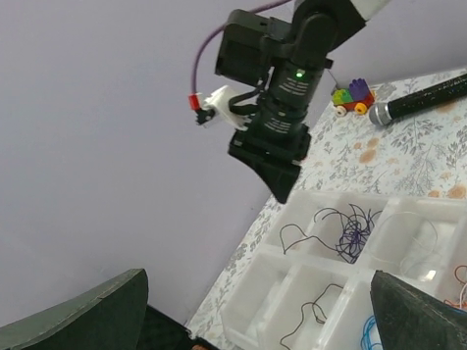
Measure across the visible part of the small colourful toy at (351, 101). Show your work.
Physical size ≈ 10.1 cm
Opposite edges: (335, 111), (370, 90)
Size in pixels = √((370 - 335)² + (111 - 90)²) = 41 px
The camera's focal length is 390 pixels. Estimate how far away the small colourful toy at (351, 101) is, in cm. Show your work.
Depth = focal length × physical size / size in pixels = 390 × 10.1 / 41 = 96.1 cm
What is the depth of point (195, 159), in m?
0.868
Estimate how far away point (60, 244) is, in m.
0.716
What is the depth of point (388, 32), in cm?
88.7
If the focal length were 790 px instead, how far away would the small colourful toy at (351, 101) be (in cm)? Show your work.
Depth = focal length × physical size / size in pixels = 790 × 10.1 / 41 = 194.6 cm
